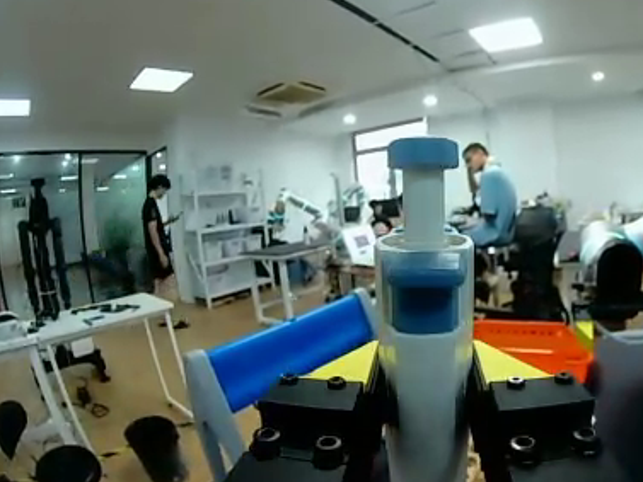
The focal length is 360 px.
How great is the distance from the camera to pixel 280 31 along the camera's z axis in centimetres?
269.1

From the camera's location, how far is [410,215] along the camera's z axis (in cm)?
8.6

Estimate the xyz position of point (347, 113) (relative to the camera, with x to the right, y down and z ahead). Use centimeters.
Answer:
(32.7, -189.6, 518.1)

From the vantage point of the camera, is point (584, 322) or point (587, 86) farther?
point (587, 86)

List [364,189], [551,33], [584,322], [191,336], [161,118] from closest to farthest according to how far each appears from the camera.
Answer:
1. [584,322]
2. [551,33]
3. [191,336]
4. [364,189]
5. [161,118]

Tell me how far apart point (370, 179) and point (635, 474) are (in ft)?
20.154

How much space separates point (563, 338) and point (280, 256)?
281.4 cm

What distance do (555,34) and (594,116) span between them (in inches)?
87.08

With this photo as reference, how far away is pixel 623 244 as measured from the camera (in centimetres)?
34.5

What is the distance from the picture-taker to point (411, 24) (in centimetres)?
259.9

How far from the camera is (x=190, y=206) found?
15.459ft

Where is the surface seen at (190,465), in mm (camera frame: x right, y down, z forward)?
(-750, 1120, 1505)

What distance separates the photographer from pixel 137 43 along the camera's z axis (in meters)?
2.502

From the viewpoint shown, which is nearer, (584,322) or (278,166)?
(584,322)

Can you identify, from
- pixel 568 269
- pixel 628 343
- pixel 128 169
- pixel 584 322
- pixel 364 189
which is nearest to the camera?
pixel 584 322

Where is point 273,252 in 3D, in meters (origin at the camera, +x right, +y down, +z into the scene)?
(-0.467, 0.119, 3.509)

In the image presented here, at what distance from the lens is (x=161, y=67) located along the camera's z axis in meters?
3.068

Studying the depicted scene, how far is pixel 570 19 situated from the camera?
213.2 cm

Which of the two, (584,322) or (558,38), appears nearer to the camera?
(584,322)

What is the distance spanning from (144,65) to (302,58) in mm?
1633

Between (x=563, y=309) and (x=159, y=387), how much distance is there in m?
2.715

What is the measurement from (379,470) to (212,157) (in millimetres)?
4985

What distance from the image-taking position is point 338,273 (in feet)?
7.716
